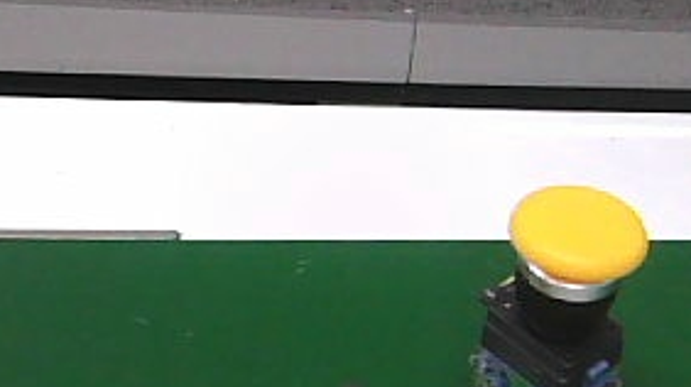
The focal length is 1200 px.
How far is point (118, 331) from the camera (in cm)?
39.5
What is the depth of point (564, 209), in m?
0.335
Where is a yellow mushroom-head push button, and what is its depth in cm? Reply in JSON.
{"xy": [545, 366], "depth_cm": 34.5}
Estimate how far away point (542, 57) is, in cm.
62.0
